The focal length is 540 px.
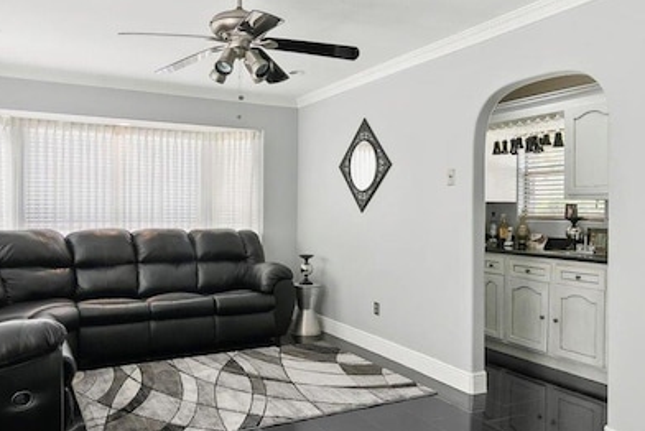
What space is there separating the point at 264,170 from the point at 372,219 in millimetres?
1739

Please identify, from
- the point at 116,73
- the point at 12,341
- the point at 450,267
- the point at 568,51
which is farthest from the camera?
the point at 116,73

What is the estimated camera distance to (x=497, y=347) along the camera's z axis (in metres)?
5.08

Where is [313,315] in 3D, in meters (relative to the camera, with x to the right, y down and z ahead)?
(-0.10, 1.04, 5.63)

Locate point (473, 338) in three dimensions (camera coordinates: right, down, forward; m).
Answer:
(1.10, 0.90, 3.98)

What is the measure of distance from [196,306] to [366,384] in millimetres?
1682

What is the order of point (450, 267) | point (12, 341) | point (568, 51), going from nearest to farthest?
point (12, 341) < point (568, 51) < point (450, 267)

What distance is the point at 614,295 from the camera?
304 centimetres

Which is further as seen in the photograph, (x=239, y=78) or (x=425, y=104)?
(x=239, y=78)

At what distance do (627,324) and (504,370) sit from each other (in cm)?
165

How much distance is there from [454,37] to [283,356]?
2.97 m

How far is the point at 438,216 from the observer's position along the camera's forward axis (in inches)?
168

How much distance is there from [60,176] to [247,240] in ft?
6.63

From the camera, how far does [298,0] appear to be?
11.0ft

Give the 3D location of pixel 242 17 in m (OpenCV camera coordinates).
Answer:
(-0.44, -1.08, 2.93)

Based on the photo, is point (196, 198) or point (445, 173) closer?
point (445, 173)

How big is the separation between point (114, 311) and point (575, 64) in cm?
385

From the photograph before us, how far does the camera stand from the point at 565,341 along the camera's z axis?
14.3 ft

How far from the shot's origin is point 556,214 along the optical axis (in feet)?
17.8

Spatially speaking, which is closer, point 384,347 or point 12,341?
point 12,341

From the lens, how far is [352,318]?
5.39m

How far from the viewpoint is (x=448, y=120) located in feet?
13.7

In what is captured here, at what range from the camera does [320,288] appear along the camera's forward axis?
578 cm
